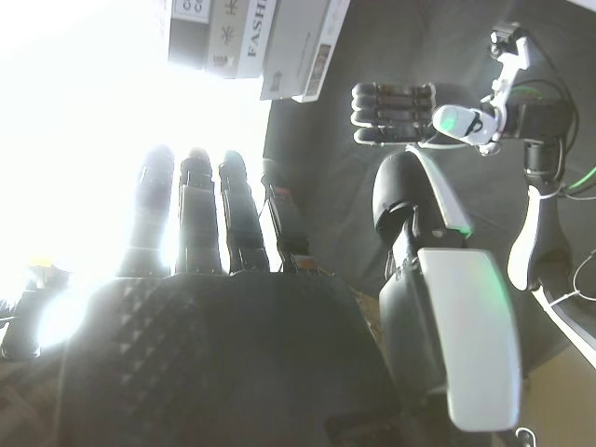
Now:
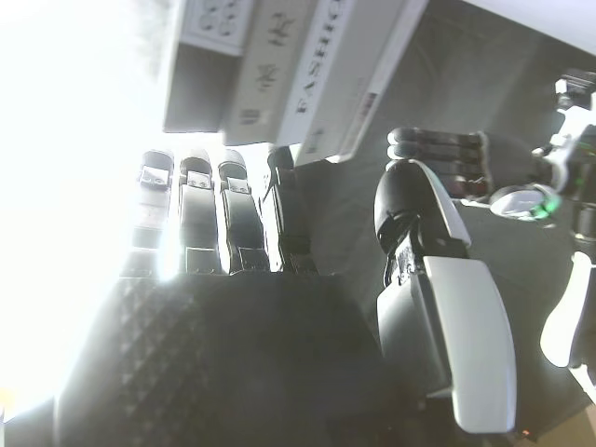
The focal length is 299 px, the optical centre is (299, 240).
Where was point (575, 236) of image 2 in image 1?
[526, 171]
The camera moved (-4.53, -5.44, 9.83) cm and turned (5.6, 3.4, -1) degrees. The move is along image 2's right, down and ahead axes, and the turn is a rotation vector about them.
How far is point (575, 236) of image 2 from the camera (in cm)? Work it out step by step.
In image 1: (526, 171)
Lens distortion: too large to triangulate
Depth by eye ~ 41.8 cm
